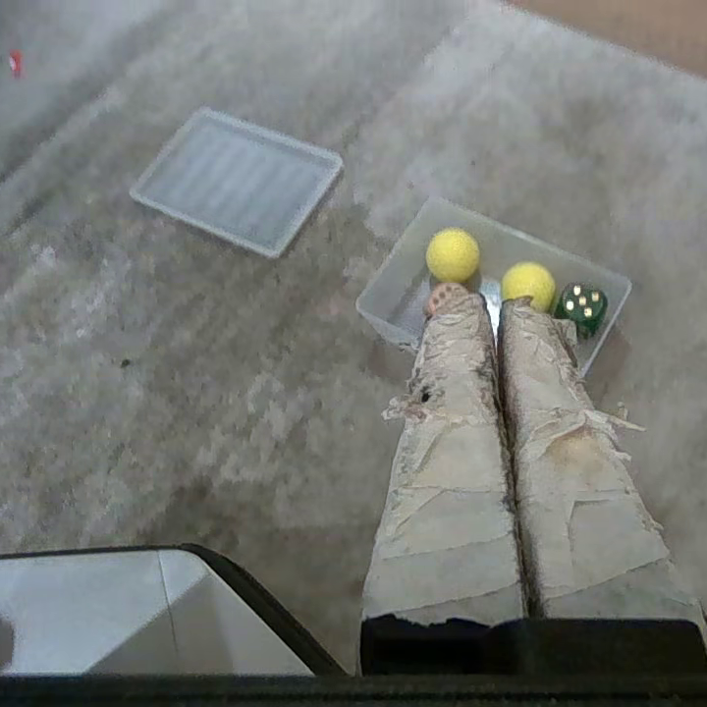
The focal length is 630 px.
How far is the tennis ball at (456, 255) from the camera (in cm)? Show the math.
Actual size ≈ 6.5 cm
Endpoints: (426, 255), (478, 255)
Size in pixels = 478 - 426 = 52 px
Distance from the camera = focal length × actual size / size in pixels = 630 × 6.5 / 52 = 78.8 cm
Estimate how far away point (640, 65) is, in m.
0.942
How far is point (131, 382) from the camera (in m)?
0.806
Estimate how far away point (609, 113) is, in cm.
90.8
